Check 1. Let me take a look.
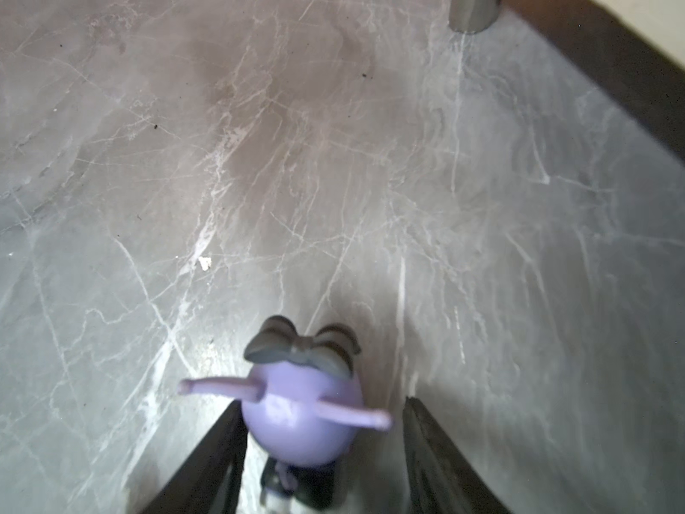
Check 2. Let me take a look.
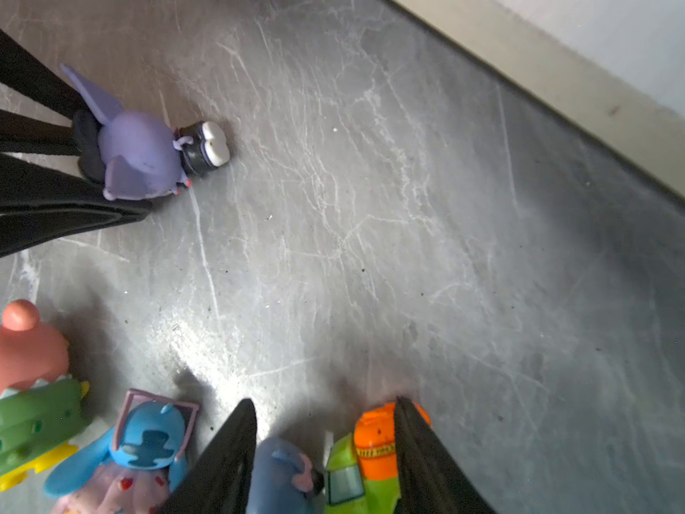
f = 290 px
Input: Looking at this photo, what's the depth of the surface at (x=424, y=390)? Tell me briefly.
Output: The surface at (x=424, y=390) sits 12.8 cm from the camera.
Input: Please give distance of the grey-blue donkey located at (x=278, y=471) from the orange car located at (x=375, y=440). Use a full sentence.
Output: Measured point to point, the grey-blue donkey located at (x=278, y=471) and the orange car located at (x=375, y=440) are 3.5 cm apart.
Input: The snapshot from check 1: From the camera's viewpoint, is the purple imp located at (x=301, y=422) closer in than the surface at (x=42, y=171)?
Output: yes
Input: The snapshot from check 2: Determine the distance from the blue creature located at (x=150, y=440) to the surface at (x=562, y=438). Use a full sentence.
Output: The distance of the blue creature located at (x=150, y=440) from the surface at (x=562, y=438) is about 16.3 cm.
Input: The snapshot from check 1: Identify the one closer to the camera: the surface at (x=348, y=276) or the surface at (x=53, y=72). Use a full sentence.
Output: Out of the surface at (x=348, y=276) and the surface at (x=53, y=72), closest to the camera is the surface at (x=348, y=276).
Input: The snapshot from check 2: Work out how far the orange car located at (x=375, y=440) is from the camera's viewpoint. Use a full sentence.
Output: Seen from the camera, the orange car located at (x=375, y=440) lies at a depth of 10.6 cm.
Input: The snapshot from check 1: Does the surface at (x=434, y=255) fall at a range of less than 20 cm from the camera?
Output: yes
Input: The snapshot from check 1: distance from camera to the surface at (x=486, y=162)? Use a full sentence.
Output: Along the camera's viewing axis, the surface at (x=486, y=162) is 13.0 cm out.
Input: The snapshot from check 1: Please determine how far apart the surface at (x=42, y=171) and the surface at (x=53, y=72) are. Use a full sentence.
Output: The straight-line distance between the surface at (x=42, y=171) and the surface at (x=53, y=72) is 9.6 cm.
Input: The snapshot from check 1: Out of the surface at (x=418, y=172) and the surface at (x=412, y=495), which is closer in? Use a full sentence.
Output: Comparing the surface at (x=418, y=172) and the surface at (x=412, y=495), the smaller distance from the camera belongs to the surface at (x=412, y=495).
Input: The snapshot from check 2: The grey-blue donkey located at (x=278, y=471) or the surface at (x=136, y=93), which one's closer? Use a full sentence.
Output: In the comparison between the surface at (x=136, y=93) and the grey-blue donkey located at (x=278, y=471), the closer to the camera is the grey-blue donkey located at (x=278, y=471).
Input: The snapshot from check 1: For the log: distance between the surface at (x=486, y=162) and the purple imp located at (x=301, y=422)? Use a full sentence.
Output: The 3D distance between the surface at (x=486, y=162) and the purple imp located at (x=301, y=422) comes to 12.2 cm.
